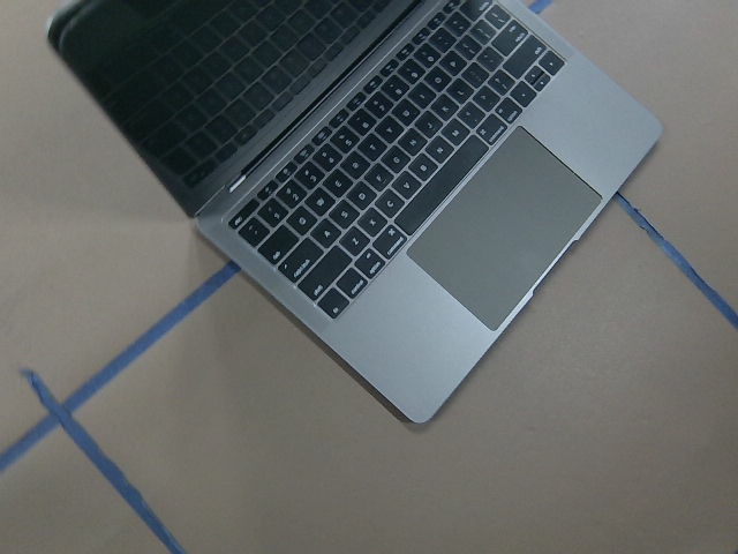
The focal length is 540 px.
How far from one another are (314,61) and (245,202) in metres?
0.105

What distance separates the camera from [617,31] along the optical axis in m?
0.442

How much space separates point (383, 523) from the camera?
0.353m

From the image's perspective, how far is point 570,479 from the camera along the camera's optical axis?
0.371m

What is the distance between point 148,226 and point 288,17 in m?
0.172

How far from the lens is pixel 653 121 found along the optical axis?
424 mm

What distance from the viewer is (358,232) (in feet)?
1.252

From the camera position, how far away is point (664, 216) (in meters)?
0.416

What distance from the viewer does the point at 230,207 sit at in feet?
1.228

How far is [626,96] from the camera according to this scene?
0.425 m

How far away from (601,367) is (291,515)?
23.9 centimetres

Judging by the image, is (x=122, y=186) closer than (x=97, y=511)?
No

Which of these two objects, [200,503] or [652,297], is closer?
[200,503]

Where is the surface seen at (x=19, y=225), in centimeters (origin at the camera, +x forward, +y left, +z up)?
(36.1, 23.6, 3.7)

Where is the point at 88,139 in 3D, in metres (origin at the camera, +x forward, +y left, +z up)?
(0.377, 0.198, 0.099)

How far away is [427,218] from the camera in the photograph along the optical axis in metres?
0.389

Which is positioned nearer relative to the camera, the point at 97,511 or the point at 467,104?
the point at 97,511

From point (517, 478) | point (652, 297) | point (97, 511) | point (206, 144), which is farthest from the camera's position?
point (652, 297)

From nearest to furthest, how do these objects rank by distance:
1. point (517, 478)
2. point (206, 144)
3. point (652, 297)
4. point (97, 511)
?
point (206, 144)
point (97, 511)
point (517, 478)
point (652, 297)

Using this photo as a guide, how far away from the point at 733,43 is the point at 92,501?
603 mm

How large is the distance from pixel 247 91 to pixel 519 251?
21.7cm

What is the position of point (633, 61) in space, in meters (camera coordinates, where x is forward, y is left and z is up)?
(0.438, -0.216, 0.179)

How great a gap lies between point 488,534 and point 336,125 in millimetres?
304
